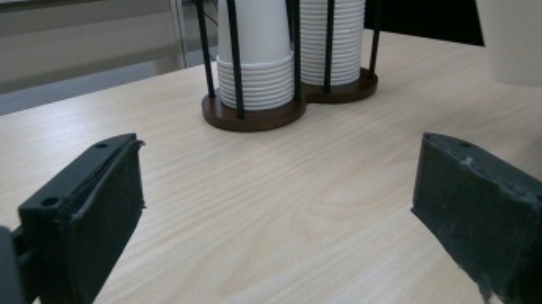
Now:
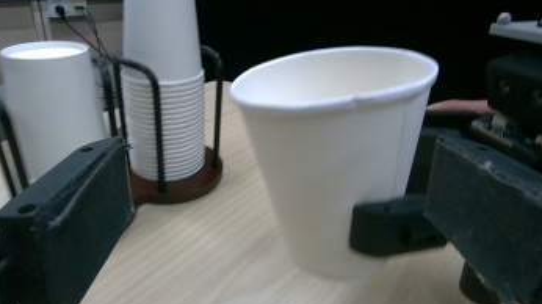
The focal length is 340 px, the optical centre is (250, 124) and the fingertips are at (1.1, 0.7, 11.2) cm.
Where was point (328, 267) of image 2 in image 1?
[540, 73]
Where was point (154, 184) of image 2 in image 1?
[320, 87]
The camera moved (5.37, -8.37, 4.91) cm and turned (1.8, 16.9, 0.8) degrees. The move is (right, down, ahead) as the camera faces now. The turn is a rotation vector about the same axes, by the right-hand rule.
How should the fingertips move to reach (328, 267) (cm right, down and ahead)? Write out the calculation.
Match in image 1: (540, 73)
Lens distortion: small
Without the rotation = (540, 73) rotated by (-1.8, -16.9, -0.8) degrees = (397, 89)
Disparity in y = 89 - 267 = -178 px
Pixels from centre = 89 - 124 = -35 px
Depth = (focal length * move down - pixels from centre * move ahead) / disparity = (340 * (-8.37) - (-35) * 4.91) / (-178) = (-2845.8 - (-171.85)) / (-178) = -2673.95 / (-178) = 15.0 cm
Right of the camera = (x - centre x) * depth / focal length = (328 - 250) * 15.0 / 340 = 3.4 cm
Down from the camera = (y - centre y) * depth / focal length = (267 - 124) * 15.0 / 340 = 6.3 cm
From the fingertips = (right, down, depth) - fingertips = (3.4, 6.3, 15.0) - (1.1, 0.7, 11.2) = (2.3, 5.6, 3.8) cm
Would closing now pinch that exact spot? no
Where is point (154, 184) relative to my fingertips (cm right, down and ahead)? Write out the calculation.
Match in image 1: (320, 87)
Lens distortion: small
Without the rotation = (320, 87) rotated by (-1.8, -16.9, -0.8) degrees = (218, 98)
Disparity in y = 98 - 184 = -86 px
Pixels from centre = 98 - 124 = -26 px
Depth = (focal length * move down - pixels from centre * move ahead) / disparity = (340 * (-8.37) - (-26) * 4.91) / (-86) = (-2845.8 - (-127.66)) / (-86) = -2718.14 / (-86) = 31.6 cm
Right of the camera = (x - centre x) * depth / focal length = (154 - 250) * 31.6 / 340 = -8.9 cm
Down from the camera = (y - centre y) * depth / focal length = (184 - 124) * 31.6 / 340 = 5.6 cm
From the fingertips = (right, down, depth) - fingertips = (-8.9, 5.6, 31.6) - (1.1, 0.7, 11.2) = (-10.0, 4.9, 20.4) cm
Would closing now pinch that exact spot? no
